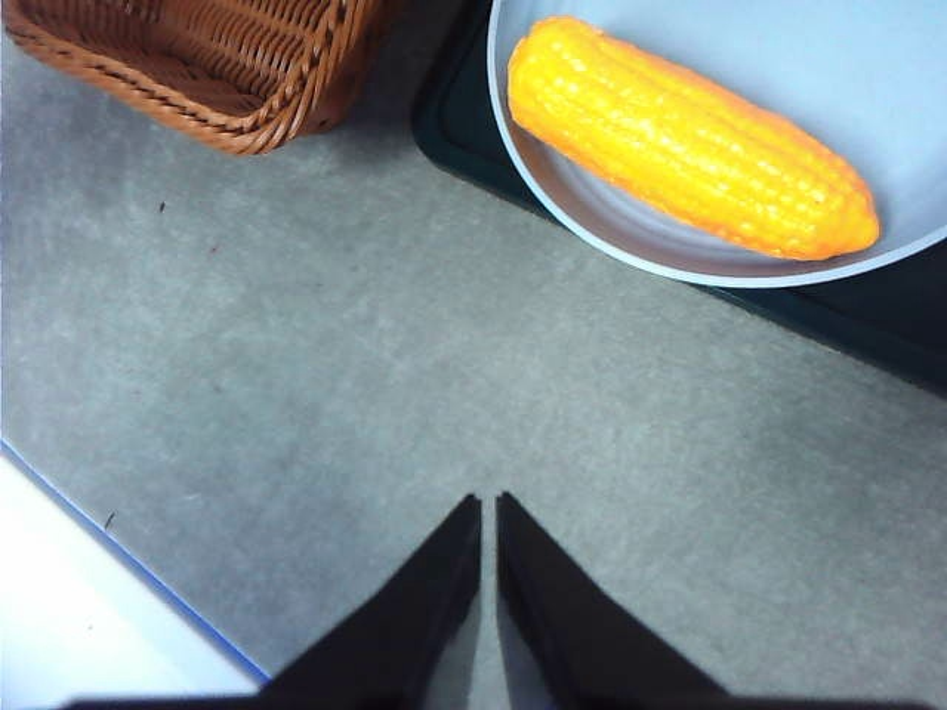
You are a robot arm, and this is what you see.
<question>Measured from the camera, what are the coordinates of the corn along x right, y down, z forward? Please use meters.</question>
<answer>(0.066, -0.069, 0.212)</answer>
